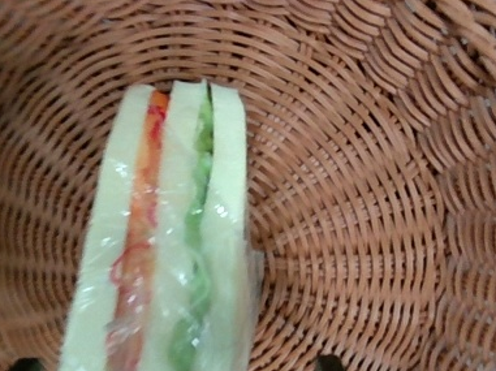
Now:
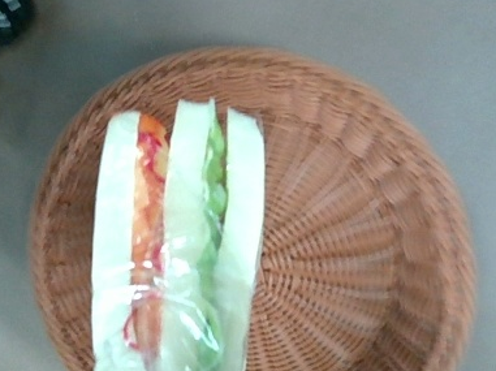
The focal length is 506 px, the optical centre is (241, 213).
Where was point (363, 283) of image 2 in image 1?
[385, 298]
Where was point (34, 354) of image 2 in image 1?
out of view
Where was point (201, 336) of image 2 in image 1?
moved
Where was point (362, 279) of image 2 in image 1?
[384, 291]
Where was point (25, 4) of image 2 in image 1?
out of view
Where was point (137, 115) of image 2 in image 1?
moved
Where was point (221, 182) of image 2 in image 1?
moved
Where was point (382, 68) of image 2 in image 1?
out of view
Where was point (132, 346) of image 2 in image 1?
moved
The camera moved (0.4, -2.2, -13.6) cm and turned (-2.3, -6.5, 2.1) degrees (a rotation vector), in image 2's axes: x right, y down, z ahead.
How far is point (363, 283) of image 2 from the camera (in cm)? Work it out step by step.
Match in image 1: (385, 298)
Lens distortion: small
Corrected for the turn = (385, 298) rotated by (2.3, 6.5, -2.1) degrees = (451, 274)
Parallax in x = 451 − 363 = 88 px
Pixels from centre = 451 − 241 = 210 px
Depth = (focal length × move right − pixels from centre × move ahead) / parallax = (506 × 0.4 − 210 × (-13.6)) / 88 = (202.4 − (-2856)) / 88 = 3058.4 / 88 = 34.8 cm
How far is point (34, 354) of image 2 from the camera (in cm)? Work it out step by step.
Match in image 1: out of view, so can't triangulate
Depth by eye ≈ 44.5 cm
